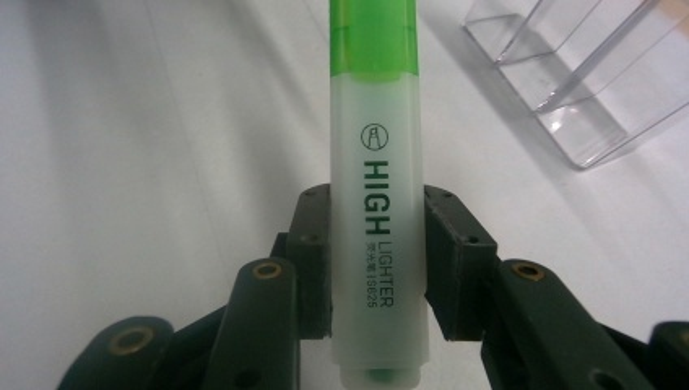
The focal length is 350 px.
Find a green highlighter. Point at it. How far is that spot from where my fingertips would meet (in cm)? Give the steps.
Where the fingertips would meet: pixel (371, 215), depth: about 11.2 cm
Green highlighter: pixel (376, 187), depth: about 7.6 cm
Ahead = object depth - fingertip depth = 7.6 - 11.2 = -3.6 cm
Right of the fingertips: about -0.2 cm
Down from the fingertips: about -0.8 cm
Total distance = sqrt(ahead^2 + right^2 + down^2) = sqrt((-3.6)^2 + (-0.2)^2 + (-0.8)^2) = 3.7 cm
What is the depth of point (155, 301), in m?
0.132
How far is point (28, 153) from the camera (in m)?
0.147
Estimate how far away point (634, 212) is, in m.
0.194
